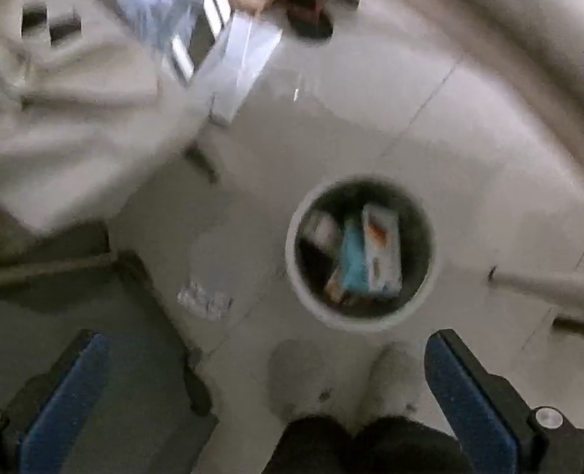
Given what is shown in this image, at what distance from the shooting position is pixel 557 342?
0.887 meters

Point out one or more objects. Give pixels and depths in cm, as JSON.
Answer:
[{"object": "teal box", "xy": [351, 262], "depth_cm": 66.2}, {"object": "crumpled silvery wrapper", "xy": [202, 299], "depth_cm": 87.8}, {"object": "grey chair seat", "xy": [102, 430], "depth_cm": 45.2}, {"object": "round white trash bin", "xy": [301, 289], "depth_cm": 61.5}]

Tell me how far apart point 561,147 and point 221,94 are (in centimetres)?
78.2

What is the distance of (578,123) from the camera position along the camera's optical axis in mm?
206

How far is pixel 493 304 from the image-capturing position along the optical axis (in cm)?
88.8

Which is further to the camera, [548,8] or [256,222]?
[256,222]

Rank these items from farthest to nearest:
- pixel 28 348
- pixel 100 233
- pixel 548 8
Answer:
pixel 100 233, pixel 28 348, pixel 548 8

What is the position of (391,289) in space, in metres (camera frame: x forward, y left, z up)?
(0.651, -0.164, -0.087)

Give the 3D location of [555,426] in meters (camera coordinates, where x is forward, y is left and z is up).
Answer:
(0.067, -0.057, -0.041)

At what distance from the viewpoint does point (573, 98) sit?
196 mm

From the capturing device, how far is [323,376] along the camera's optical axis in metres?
0.833

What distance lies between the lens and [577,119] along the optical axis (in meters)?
0.205

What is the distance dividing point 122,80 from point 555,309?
106.9cm

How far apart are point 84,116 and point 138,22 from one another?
0.476 metres

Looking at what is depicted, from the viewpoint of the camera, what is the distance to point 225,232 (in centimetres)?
88.5

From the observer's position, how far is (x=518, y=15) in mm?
181

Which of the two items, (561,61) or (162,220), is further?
(162,220)

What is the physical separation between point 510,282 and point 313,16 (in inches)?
30.06
